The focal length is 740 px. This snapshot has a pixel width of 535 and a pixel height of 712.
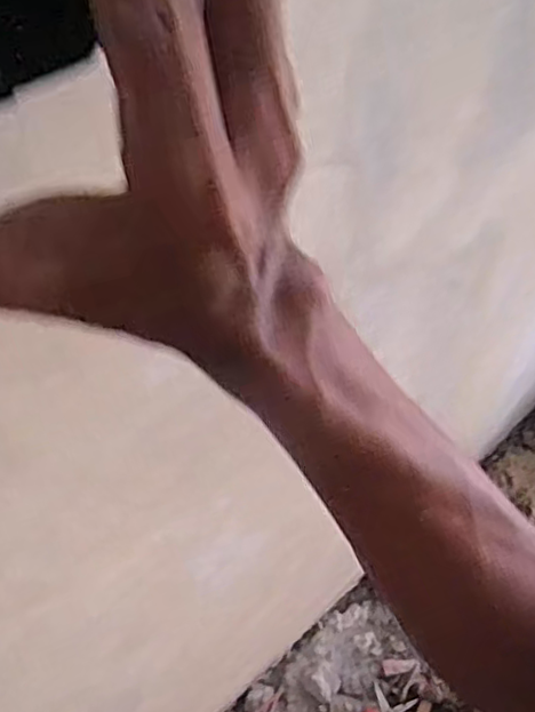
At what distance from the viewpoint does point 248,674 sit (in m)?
1.329

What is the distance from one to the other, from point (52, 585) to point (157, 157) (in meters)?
0.415

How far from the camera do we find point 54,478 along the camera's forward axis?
44.8 cm

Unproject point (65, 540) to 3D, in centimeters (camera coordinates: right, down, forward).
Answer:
(-13.1, 12.5, 49.7)

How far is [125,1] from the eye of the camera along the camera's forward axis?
17.3 centimetres

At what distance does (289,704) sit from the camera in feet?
4.258

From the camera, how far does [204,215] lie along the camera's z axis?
19.1cm

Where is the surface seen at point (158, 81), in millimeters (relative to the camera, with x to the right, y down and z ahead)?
(-21, -55, 178)

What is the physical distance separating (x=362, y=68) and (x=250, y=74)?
9.18 inches

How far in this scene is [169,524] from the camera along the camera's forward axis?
590 mm

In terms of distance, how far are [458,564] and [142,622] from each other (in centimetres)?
47.7

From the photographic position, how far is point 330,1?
1.199 feet

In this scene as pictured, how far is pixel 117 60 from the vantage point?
178 mm

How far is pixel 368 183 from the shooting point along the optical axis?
0.480 m

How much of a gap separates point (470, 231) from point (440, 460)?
389mm

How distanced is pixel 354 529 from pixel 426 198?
0.320 meters

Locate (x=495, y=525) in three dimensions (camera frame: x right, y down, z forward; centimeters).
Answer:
(9.4, 7.0, 28.7)
